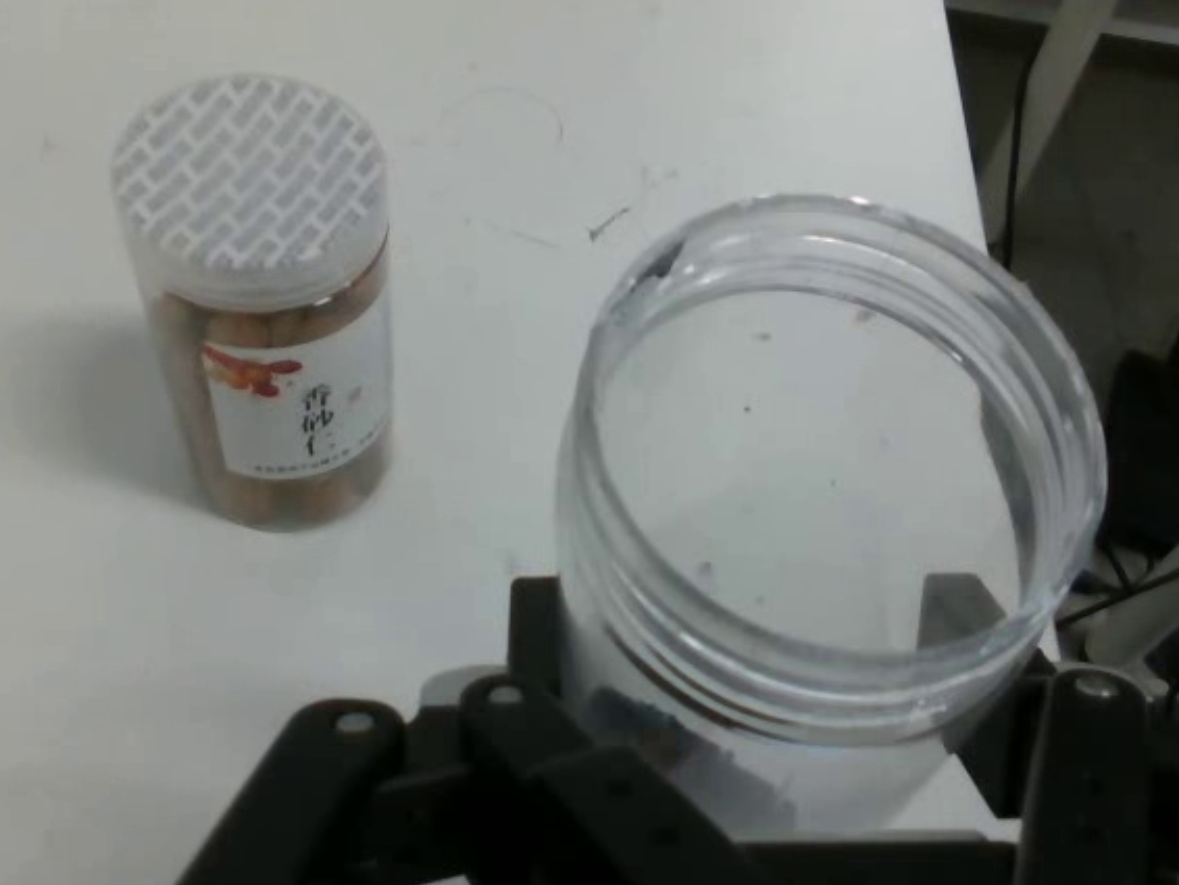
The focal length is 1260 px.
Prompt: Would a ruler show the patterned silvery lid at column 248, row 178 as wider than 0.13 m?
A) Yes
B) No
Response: B

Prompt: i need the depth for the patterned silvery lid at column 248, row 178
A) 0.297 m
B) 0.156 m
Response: A

